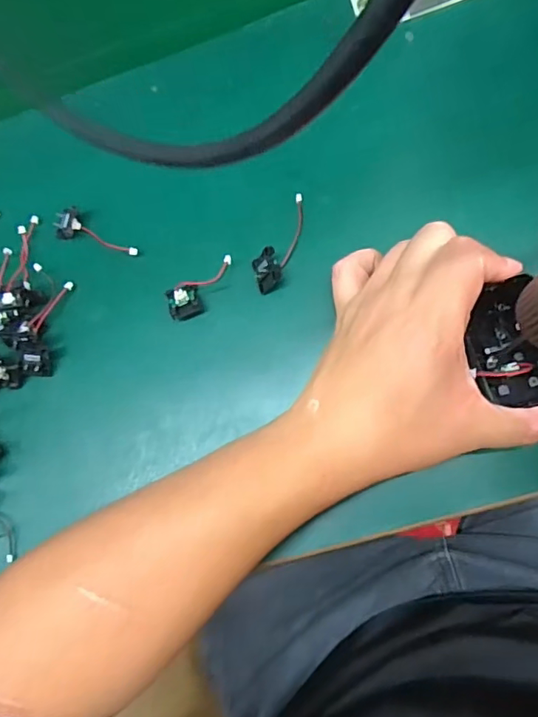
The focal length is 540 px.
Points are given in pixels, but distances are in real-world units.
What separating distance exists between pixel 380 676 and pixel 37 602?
23.2cm

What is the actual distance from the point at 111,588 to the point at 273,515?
0.285 ft

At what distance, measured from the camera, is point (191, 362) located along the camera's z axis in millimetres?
351

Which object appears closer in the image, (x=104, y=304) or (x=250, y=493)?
(x=250, y=493)

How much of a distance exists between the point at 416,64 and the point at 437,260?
0.567ft

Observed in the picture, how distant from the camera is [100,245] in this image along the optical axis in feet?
1.193

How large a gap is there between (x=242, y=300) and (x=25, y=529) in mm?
207

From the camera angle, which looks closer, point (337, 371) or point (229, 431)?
point (337, 371)

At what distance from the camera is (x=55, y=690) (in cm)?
25.1

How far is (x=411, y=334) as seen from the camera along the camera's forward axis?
25.8 cm

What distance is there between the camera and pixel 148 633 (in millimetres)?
260

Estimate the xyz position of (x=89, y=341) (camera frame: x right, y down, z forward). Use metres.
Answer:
(-0.122, -0.012, 0.363)

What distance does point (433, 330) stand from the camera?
0.828 ft

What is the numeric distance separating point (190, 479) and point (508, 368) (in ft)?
0.592

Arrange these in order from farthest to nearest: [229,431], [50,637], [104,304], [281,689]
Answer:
[281,689], [104,304], [229,431], [50,637]

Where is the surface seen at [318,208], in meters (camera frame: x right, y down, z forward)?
(0.033, -0.098, 0.352)

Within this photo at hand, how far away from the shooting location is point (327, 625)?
435 mm

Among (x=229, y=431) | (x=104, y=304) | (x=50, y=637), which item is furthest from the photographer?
(x=104, y=304)

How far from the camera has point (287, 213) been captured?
346 mm

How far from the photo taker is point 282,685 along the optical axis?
43.9cm

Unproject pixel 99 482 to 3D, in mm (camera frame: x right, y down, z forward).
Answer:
(-108, 79, 343)

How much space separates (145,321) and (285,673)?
31.0cm

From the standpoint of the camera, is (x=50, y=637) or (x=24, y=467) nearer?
(x=50, y=637)
